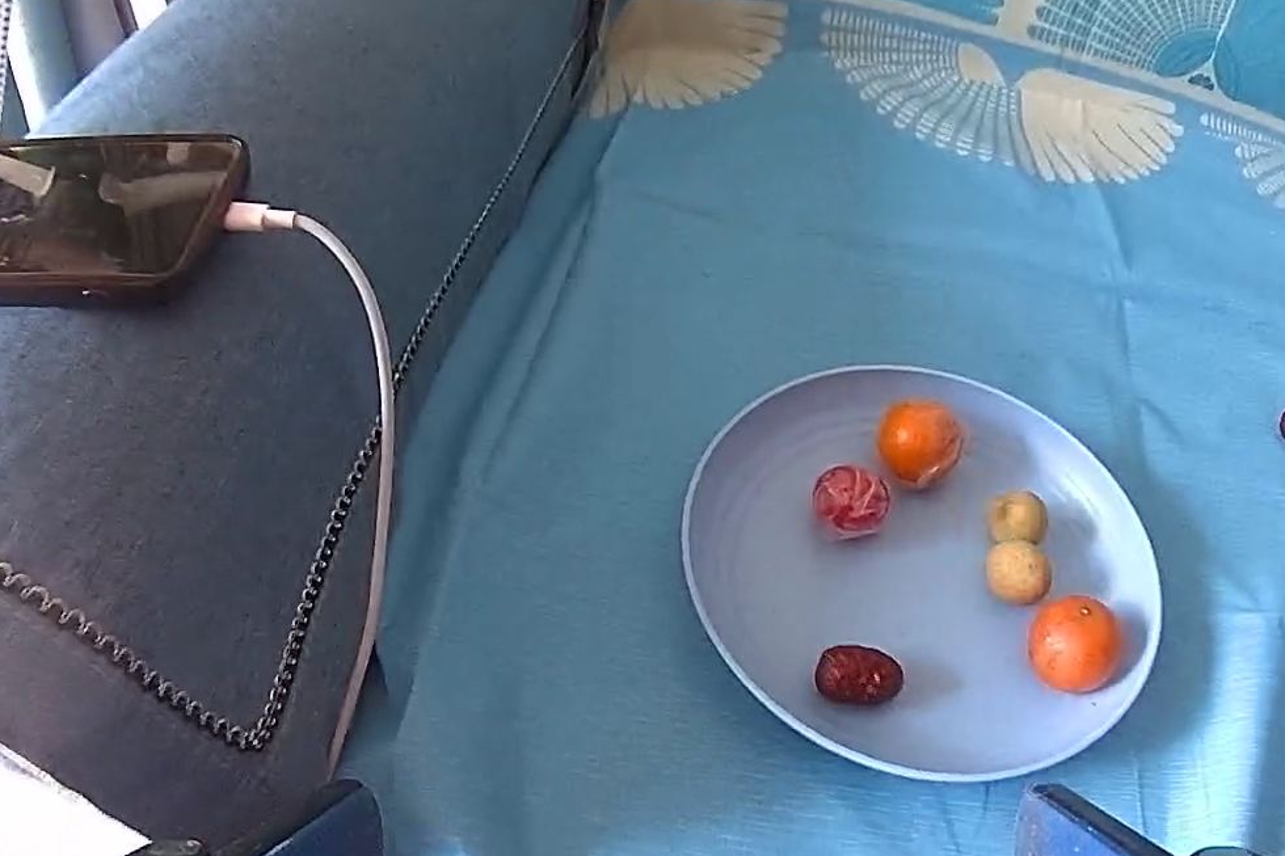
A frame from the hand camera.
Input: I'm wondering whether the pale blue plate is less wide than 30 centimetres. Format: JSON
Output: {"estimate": true}
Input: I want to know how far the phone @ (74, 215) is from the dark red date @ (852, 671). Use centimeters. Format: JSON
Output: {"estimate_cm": 31.9}
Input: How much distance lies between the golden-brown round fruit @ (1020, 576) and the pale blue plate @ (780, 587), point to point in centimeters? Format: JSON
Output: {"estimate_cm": 9.9}
